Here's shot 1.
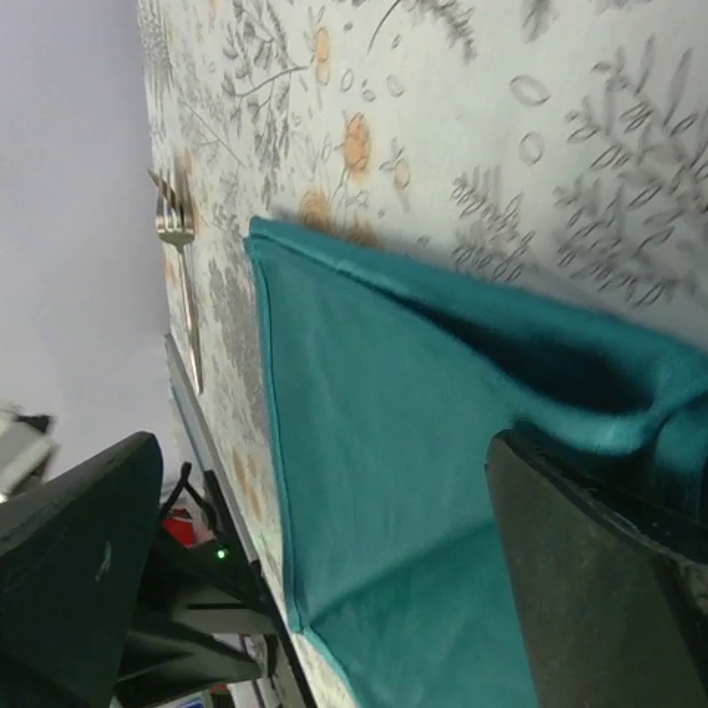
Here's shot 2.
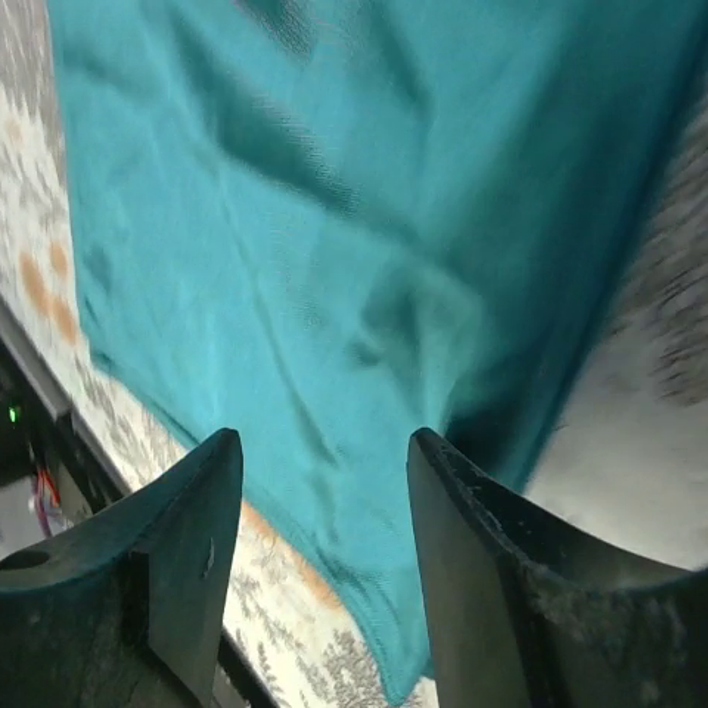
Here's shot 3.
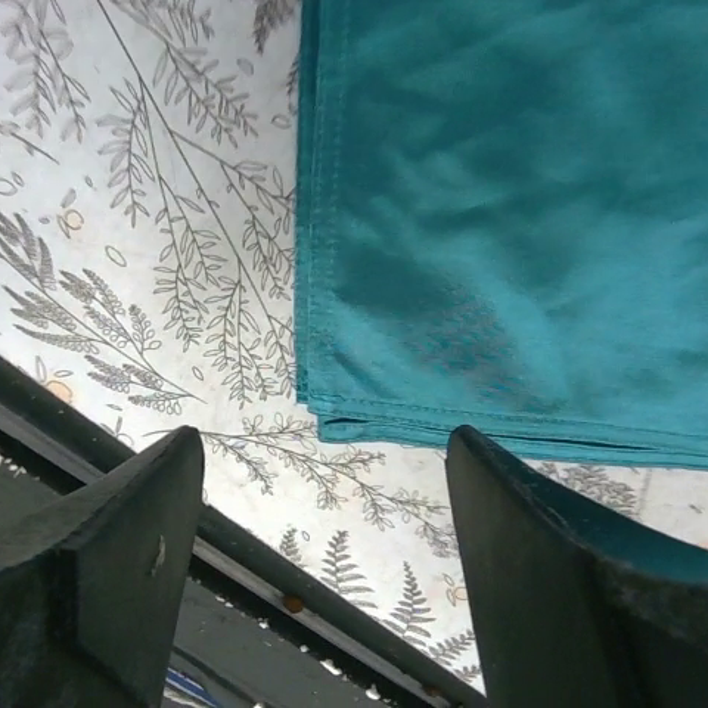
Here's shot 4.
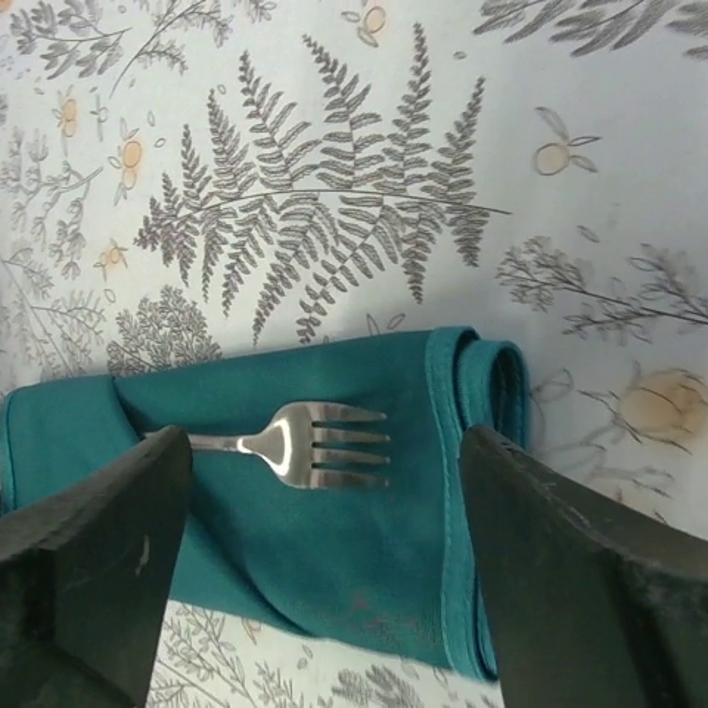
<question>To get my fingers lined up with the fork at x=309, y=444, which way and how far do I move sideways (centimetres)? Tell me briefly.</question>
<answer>Approximately 0.5 cm to the left.</answer>
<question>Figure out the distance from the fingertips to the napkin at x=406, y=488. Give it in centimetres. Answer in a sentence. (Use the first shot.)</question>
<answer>Distance is 7.4 cm.</answer>
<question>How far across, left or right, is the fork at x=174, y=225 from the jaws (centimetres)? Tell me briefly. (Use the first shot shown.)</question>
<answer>11.4 cm to the left, more or less.</answer>
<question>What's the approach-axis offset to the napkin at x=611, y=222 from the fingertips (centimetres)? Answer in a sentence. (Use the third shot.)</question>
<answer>The napkin at x=611, y=222 is 6.3 cm ahead.</answer>
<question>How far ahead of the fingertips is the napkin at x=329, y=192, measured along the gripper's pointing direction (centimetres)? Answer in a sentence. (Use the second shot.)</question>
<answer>The napkin at x=329, y=192 is 5.7 cm ahead.</answer>
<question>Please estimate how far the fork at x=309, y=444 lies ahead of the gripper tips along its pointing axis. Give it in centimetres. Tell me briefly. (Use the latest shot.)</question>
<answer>2.0 cm or so.</answer>
